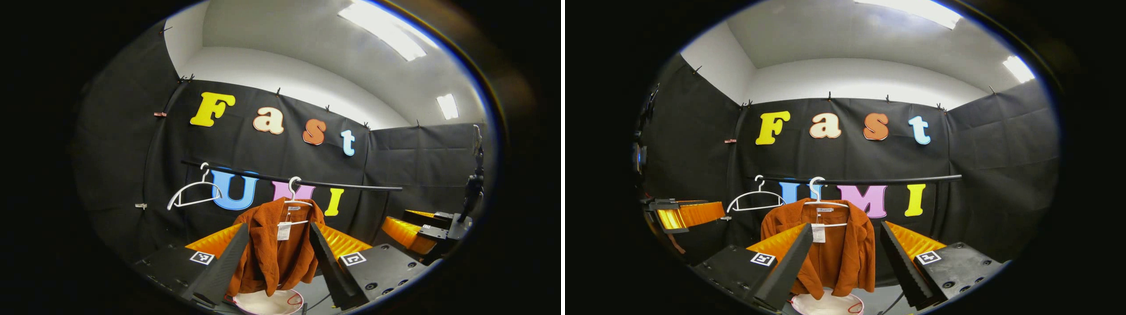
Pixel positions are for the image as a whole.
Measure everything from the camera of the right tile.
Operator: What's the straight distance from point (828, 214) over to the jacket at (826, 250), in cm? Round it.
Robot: 16 centimetres
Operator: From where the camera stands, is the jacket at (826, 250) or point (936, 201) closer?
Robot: Point (936, 201)
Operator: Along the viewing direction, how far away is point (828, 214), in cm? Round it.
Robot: 45 centimetres
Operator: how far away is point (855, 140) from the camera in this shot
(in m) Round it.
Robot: 1.02 metres
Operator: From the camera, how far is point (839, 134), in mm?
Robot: 1025 millimetres
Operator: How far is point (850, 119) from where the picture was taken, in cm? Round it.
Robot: 107 centimetres
